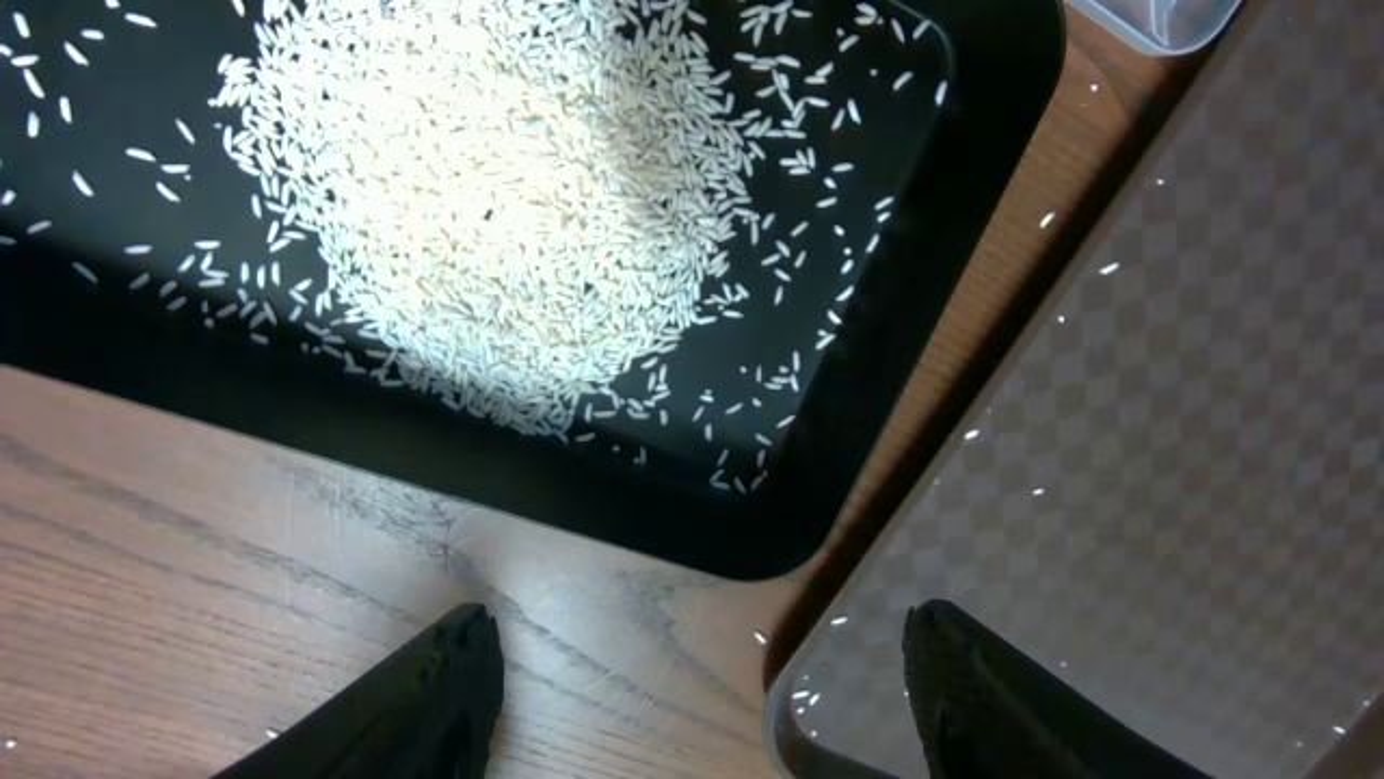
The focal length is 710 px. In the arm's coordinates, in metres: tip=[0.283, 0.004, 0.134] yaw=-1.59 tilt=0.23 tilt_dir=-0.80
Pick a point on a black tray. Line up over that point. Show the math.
Black tray: pixel (89, 334)
Where the gripper would land: (624, 368)
Gap right in the image: about -0.150 m
Gap up in the image: about 0.018 m
Image right, in the arm's axes = (cos(yaw), sin(yaw)) = (cos(-1.59), sin(-1.59)) = (-0.019, -1.000)
Image up, in the arm's axes = (-sin(yaw), cos(yaw)) = (1.000, -0.019)
Move = gap right * image right + gap up * image up = -0.150 * (-0.019, -1.000) + 0.018 * (1.000, -0.019) = (0.021, 0.150) m
New position = tip + move = (0.283, 0.004) + (0.021, 0.150) = (0.304, 0.154) m
Length of the move = sqrt(0.021^2 + 0.150^2) = 0.151 m
Lined up already (within 0.02 m)? 0.151 >= 0.02, so no
